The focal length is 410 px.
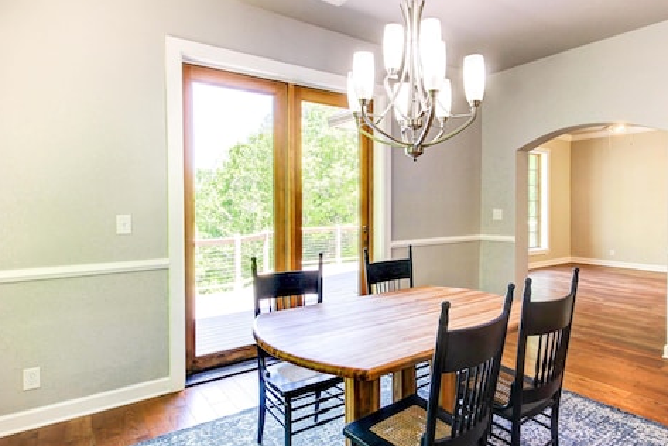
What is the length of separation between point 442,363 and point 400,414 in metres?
0.61

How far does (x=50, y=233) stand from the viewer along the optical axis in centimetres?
268

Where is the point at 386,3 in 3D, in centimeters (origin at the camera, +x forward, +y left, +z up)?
(306, -42, 171)

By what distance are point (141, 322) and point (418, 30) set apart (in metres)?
2.60

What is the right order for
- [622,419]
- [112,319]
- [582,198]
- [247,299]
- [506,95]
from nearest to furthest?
1. [622,419]
2. [112,319]
3. [247,299]
4. [506,95]
5. [582,198]

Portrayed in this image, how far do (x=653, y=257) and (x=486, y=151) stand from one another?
4.93 m

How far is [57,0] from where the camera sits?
2.64 metres

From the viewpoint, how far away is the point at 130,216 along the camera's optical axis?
9.55 feet

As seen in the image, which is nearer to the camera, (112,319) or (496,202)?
(112,319)

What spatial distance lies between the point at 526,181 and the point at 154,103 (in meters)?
3.84

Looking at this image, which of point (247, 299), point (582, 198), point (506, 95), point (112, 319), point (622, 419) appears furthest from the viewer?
point (582, 198)

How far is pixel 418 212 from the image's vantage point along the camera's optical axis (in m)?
4.31

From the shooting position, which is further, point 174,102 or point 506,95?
point 506,95

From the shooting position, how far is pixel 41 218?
265 cm

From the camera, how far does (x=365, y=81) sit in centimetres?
185

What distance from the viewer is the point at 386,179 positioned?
157 inches

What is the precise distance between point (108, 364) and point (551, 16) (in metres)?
4.21

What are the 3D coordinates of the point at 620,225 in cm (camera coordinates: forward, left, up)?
(747, -569, -4)

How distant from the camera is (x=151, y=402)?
2.93m

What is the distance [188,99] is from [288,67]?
85 centimetres

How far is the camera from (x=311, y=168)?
3.71 meters

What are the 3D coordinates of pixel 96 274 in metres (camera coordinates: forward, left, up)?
(2.81, 1.51, -0.33)

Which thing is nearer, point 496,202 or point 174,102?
point 174,102
